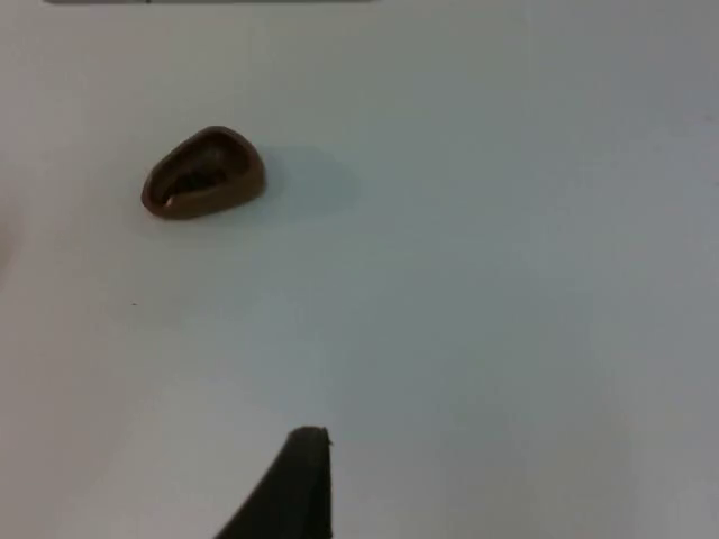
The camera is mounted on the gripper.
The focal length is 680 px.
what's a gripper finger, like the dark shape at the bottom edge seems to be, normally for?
grasping and holding things

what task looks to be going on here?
Possibly reaching for the small brown hollow object, but no grasp is visible so the task isn't certain.

Let me know the depth of the spot at (205,172). In meters, please.
0.520 m

which of point (369,136) and point (117,487) does the camera see from farther away
Point (369,136)

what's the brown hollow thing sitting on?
a plain pale surface

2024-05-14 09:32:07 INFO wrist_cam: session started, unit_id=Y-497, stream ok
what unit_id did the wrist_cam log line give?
The log line gives unit_id Y-497.

